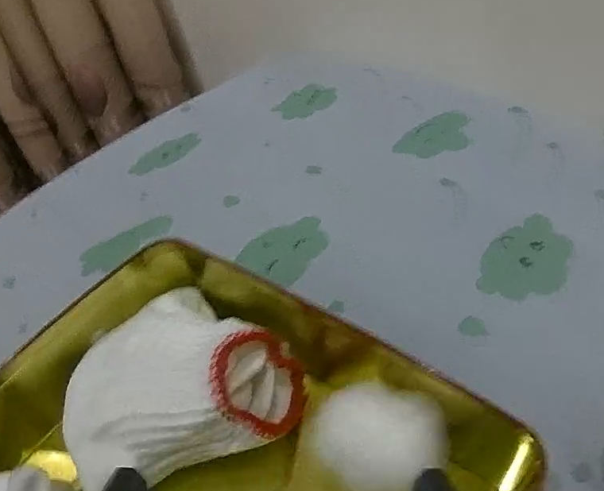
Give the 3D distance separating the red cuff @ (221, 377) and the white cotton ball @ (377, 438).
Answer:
about 5.3 cm
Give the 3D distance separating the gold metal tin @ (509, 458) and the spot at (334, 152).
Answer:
about 25.4 cm
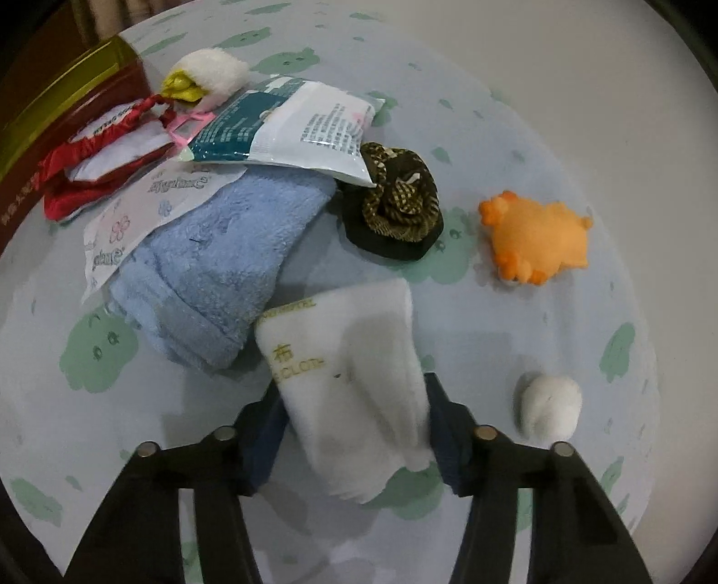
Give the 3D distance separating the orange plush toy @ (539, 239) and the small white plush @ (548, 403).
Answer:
about 8.3 cm
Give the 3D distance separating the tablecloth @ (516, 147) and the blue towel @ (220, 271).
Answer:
about 23.3 cm
